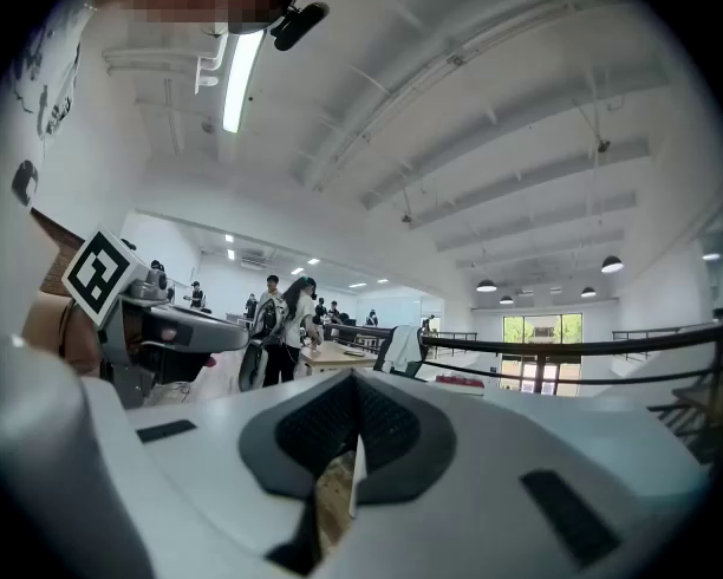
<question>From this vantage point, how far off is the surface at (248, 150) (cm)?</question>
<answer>around 214.9 cm</answer>
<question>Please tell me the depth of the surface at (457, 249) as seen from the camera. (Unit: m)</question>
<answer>around 5.009 m</answer>
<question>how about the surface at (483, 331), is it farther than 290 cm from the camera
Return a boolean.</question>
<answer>true</answer>
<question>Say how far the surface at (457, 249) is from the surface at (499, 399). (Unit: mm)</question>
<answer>around 5191 mm</answer>
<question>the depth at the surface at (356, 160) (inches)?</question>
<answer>around 100.2 in</answer>
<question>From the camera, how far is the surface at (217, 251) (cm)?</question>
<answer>around 512.2 cm</answer>
